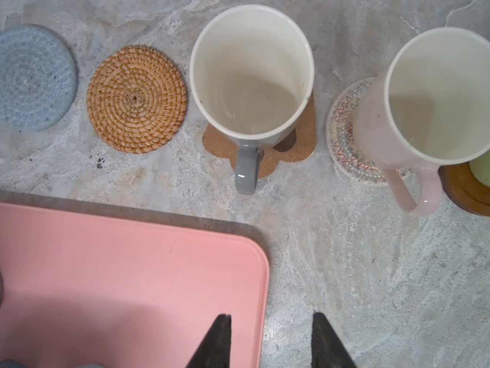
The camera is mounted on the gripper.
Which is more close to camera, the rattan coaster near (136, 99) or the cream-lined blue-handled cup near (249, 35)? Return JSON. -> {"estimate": "cream-lined blue-handled cup"}
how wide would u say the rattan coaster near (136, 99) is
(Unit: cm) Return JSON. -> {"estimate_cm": 10.8}
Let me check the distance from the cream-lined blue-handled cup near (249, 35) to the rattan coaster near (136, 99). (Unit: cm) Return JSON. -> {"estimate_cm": 16.3}
